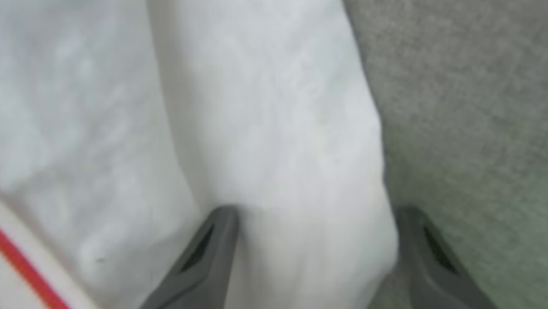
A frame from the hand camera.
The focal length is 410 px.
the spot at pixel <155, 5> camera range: 10.4 cm.
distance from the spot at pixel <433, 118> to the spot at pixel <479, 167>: 1.4 cm.
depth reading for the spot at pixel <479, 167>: 8.3 cm.
